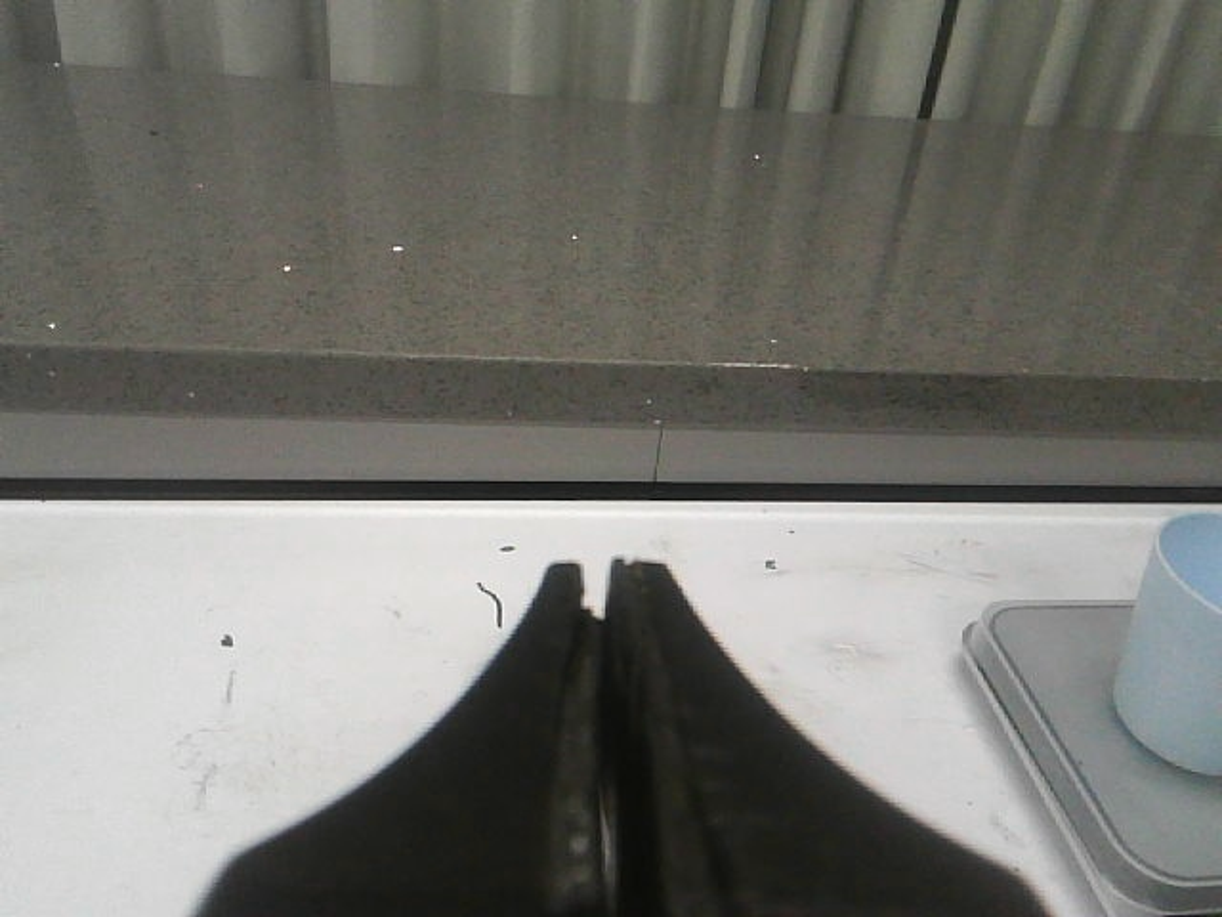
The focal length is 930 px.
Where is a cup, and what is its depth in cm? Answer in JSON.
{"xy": [1169, 677], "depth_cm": 35.6}
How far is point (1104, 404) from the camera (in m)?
0.554
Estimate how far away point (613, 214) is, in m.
0.727
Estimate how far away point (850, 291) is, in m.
0.628
